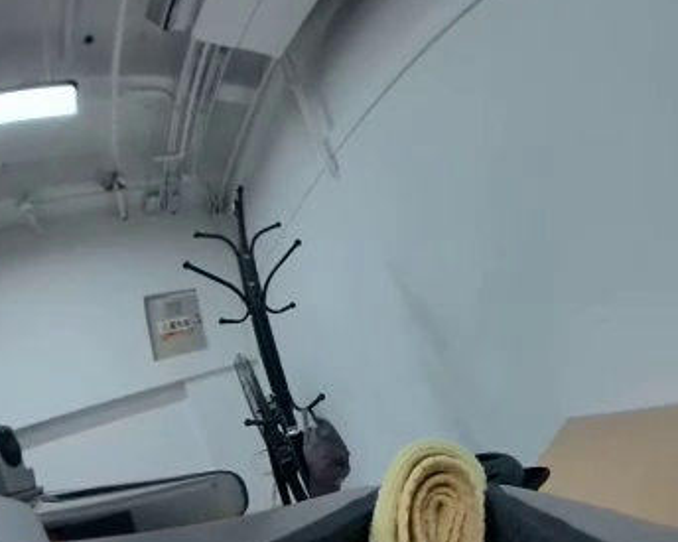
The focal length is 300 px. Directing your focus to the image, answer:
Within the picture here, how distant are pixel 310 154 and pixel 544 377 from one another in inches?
69.42

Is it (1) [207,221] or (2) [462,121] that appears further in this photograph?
(1) [207,221]

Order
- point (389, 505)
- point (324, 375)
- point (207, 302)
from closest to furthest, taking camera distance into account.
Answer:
point (389, 505) < point (324, 375) < point (207, 302)

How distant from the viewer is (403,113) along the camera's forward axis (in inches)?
48.59

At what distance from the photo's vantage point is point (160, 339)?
2.751 meters

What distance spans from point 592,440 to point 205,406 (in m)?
2.994

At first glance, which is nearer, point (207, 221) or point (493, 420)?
point (493, 420)

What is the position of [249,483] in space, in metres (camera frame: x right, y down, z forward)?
(-0.965, 1.912, 2.449)

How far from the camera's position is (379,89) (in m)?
1.360

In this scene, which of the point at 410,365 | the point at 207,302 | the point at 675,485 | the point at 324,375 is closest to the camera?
the point at 675,485

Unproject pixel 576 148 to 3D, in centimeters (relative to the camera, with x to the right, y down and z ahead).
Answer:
(61.5, -37.7, 65.0)

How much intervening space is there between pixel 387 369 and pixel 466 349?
507mm

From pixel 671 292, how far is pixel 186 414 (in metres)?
3.308

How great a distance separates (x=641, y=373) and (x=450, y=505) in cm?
85.4

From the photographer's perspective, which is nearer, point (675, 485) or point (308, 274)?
point (675, 485)

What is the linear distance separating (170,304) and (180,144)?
4.693ft

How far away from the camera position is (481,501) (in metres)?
0.069

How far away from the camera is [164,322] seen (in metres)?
2.833

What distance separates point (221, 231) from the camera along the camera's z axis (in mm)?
3420

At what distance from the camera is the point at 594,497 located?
283 millimetres

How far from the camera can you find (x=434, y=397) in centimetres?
113.5

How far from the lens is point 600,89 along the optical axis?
0.579m

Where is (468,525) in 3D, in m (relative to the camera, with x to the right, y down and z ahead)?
(0.035, 0.079, 0.066)
